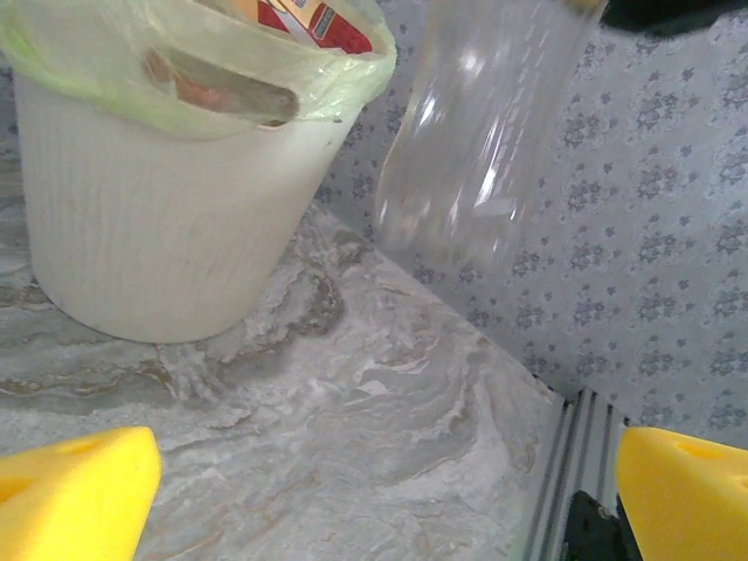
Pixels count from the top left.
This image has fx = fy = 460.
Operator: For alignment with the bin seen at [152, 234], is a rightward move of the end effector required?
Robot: No
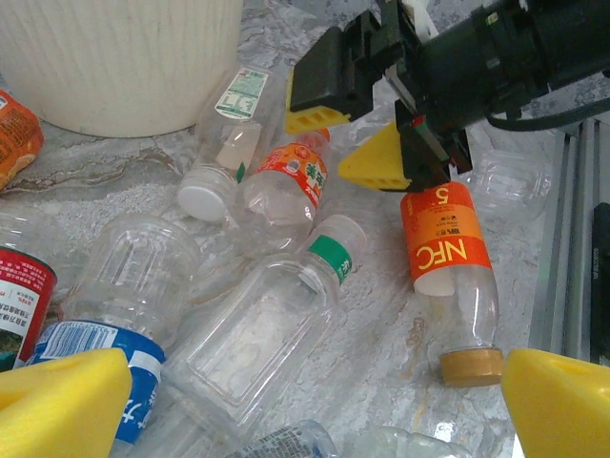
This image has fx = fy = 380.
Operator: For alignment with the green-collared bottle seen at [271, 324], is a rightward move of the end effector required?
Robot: No
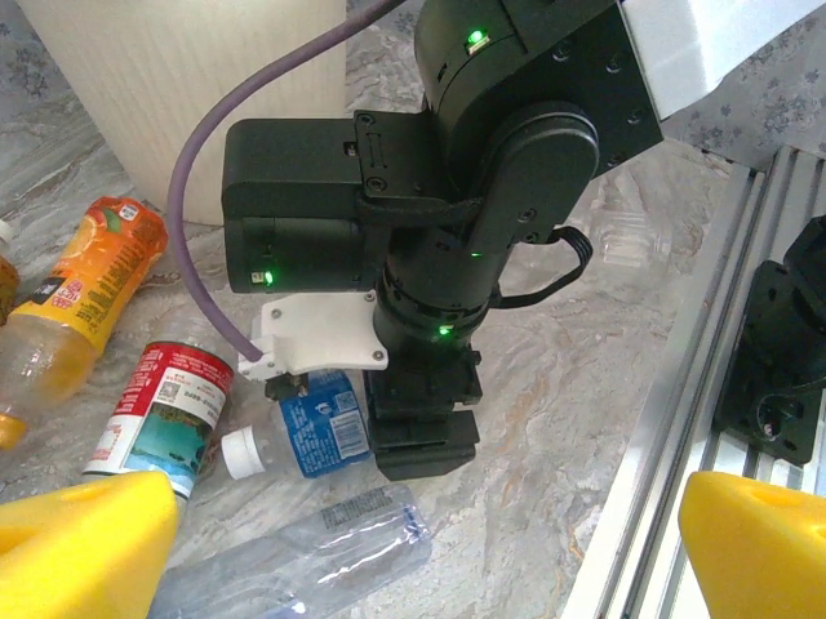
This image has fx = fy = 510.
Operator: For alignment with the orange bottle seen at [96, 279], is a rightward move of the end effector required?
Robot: No
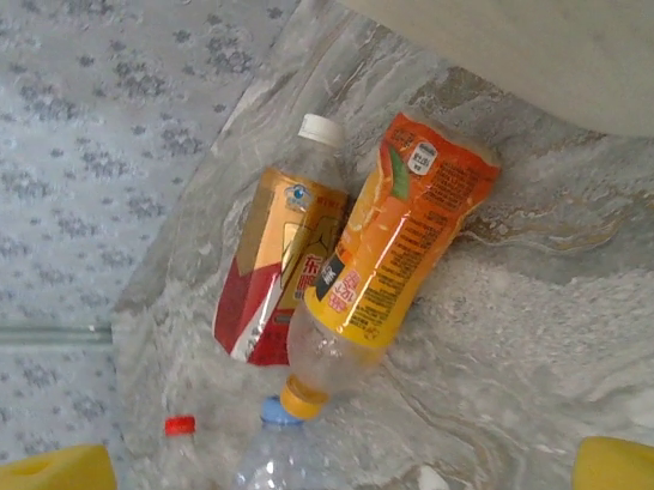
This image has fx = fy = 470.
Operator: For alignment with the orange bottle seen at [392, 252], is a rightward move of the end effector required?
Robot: Yes
